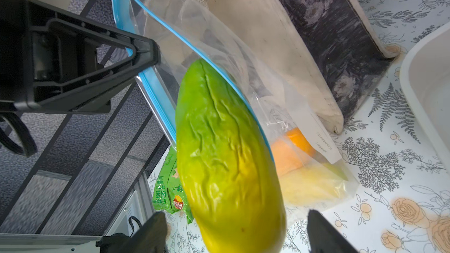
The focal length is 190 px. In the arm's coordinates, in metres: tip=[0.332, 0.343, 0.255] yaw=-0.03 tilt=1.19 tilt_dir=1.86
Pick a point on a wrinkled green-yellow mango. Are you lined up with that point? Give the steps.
Wrinkled green-yellow mango: at (224, 149)
Spot straight below the gripper: (234, 221)
Error right in the image ≈ 0.007 m, after correcting for the viewing angle (in raw pixels, the point is left of the landing spot)
Error up in the image ≈ 0.028 m
Image right, in the arm's axes = (cos(yaw), sin(yaw)) = (cos(-0.03), sin(-0.03)) = (1.000, -0.030)
Image up, in the arm's axes = (-sin(yaw), cos(yaw)) = (0.030, 1.000)
Move = error right * image right + error up * image up = 0.007 * (1.000, -0.030) + 0.028 * (0.030, 1.000) = (0.008, 0.028) m
Goal = tip + move = (0.332, 0.343) + (0.008, 0.028) = (0.340, 0.371) m
Distance to move = sqrt(0.008^2 + 0.028^2) = 0.029 m
Lined up (within 0.02 m)? 0.029 >= 0.02, so no
